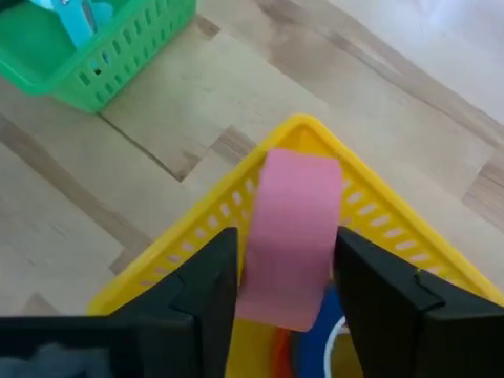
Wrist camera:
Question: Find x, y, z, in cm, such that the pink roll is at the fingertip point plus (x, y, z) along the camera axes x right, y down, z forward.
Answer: (0.0, -1.5, -1.4)

